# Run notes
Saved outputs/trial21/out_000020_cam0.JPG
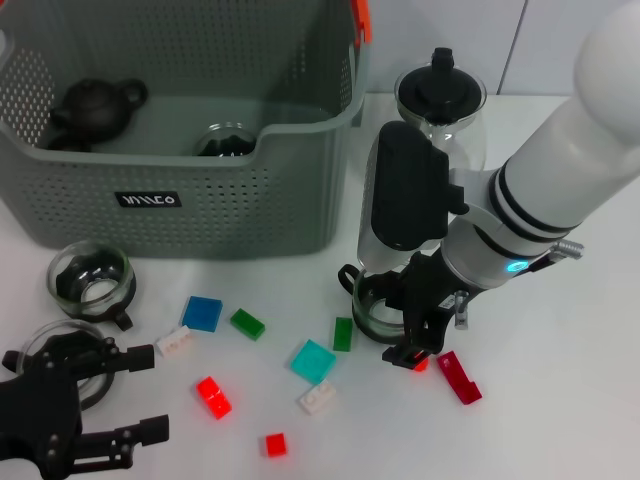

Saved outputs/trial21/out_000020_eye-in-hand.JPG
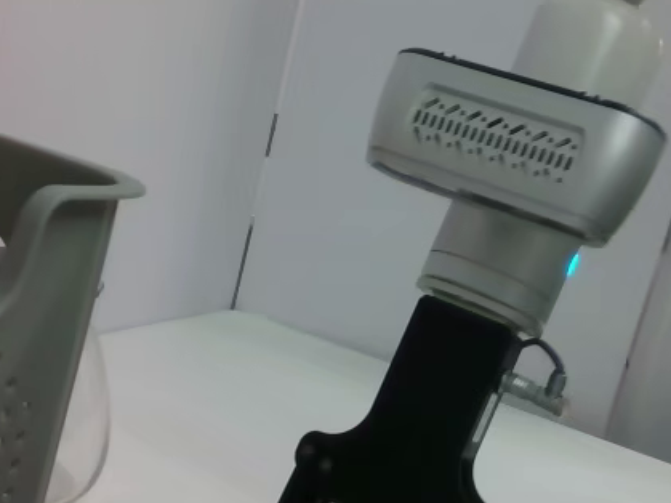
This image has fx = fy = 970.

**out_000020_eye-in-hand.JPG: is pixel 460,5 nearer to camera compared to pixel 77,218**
Nope

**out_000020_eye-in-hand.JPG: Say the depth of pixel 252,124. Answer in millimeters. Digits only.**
948

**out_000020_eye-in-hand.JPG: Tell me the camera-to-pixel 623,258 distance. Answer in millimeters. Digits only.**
892

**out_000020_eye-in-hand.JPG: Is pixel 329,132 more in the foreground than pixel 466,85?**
Nope

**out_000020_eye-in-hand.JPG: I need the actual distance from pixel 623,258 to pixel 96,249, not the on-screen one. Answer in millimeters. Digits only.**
660

